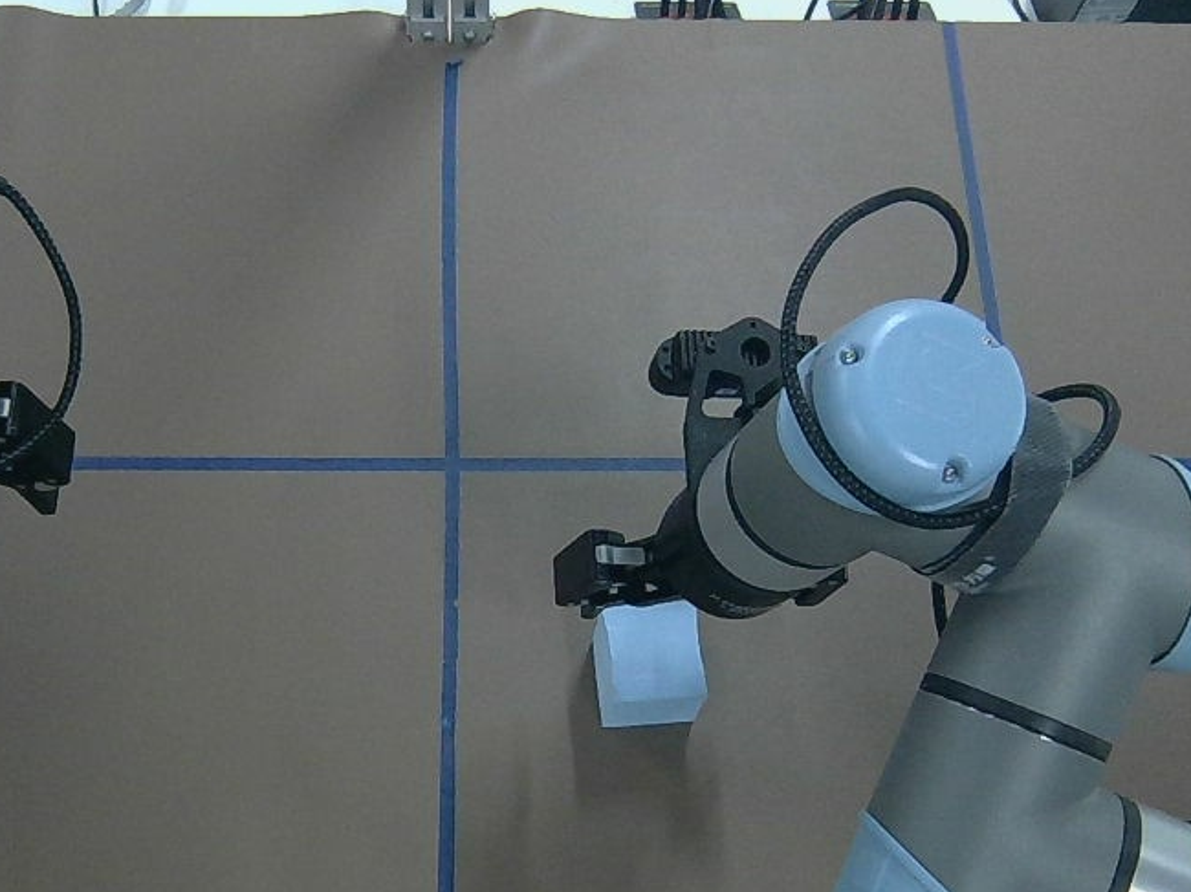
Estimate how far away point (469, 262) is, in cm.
96.2
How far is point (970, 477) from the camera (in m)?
0.449
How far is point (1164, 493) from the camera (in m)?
0.480
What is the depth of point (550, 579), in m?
0.867
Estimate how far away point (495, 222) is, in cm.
97.4
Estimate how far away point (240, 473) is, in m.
0.893
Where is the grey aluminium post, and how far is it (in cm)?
(447, 2), 99.1 cm
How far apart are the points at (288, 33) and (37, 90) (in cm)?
20.2
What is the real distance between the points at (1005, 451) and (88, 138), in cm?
79.5
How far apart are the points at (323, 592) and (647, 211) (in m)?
0.392
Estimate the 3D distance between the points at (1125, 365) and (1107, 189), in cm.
15.7
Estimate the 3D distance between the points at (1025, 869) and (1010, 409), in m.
0.171
